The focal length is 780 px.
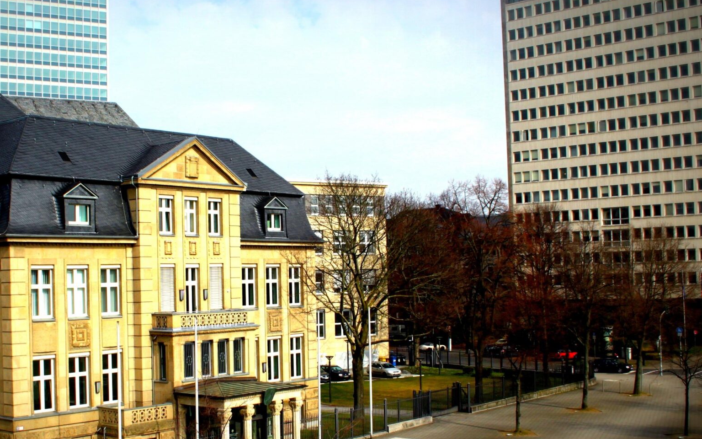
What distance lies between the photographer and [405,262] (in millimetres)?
52315

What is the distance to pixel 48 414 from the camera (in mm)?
30468

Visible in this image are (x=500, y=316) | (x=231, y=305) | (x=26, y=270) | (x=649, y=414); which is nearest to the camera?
(x=26, y=270)

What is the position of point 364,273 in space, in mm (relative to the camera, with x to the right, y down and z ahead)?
(774, 3261, 47536)

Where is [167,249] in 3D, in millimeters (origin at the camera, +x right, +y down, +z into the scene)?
(-8301, 1348, 34777)

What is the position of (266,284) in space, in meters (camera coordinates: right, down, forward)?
(-4.52, 3.47, 41.42)

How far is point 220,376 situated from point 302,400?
420cm

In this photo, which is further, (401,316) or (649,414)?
(401,316)

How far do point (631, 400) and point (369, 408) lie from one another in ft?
64.7

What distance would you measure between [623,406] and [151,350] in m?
28.8

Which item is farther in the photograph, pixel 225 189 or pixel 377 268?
pixel 377 268

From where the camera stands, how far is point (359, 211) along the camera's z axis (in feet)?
151

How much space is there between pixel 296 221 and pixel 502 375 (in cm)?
2624

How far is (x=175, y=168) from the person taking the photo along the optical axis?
35.2 meters

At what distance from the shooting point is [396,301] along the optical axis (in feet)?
250

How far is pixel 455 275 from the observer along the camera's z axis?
51.3m

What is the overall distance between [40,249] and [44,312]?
2.60 metres

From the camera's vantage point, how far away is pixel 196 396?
95.4ft

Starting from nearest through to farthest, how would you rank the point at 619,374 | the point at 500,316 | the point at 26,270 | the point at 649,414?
the point at 26,270
the point at 649,414
the point at 500,316
the point at 619,374

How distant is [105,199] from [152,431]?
33.9 feet

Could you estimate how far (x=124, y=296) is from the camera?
1323 inches

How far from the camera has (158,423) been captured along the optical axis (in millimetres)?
32878

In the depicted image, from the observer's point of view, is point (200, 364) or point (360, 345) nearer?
point (200, 364)
